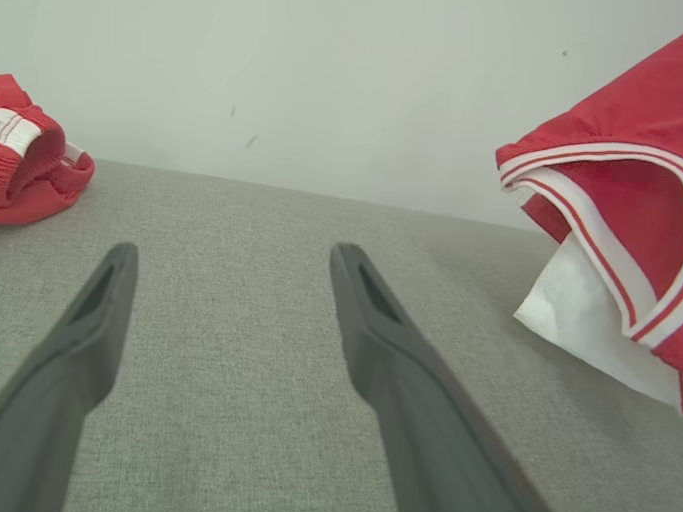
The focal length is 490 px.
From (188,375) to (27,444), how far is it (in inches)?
7.43

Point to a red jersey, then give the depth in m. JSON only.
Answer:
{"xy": [648, 102], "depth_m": 0.337}

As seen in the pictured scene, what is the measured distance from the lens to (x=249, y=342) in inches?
10.73

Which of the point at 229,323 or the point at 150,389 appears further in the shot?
the point at 229,323

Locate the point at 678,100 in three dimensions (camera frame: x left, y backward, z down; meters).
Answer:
(-0.198, -0.330, -0.093)

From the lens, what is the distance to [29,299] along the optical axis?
23.7 centimetres

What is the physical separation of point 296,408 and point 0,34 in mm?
495

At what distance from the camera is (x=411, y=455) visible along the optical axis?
6.9cm

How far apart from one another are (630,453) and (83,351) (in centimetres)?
33.3

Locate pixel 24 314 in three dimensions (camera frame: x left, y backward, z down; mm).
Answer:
(166, -228, 32)

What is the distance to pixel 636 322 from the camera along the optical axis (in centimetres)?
30.8

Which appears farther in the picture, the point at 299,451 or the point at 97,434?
the point at 299,451

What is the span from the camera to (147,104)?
0.527 m

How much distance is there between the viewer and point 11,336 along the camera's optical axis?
21.4 cm

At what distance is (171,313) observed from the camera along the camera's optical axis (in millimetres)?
268

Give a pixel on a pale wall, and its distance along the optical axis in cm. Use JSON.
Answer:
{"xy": [228, 12], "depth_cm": 51.1}

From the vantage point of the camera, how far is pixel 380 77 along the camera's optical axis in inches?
23.89

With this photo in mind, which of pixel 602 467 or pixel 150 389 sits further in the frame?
pixel 602 467

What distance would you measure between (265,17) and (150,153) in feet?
0.673
